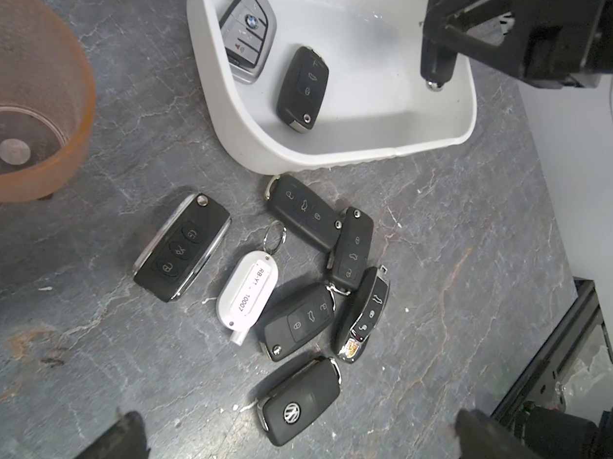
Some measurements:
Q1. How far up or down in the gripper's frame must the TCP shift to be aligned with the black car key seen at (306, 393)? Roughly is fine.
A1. Go 11 cm down.

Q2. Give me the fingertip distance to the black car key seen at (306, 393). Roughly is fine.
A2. Distance is 15 cm.

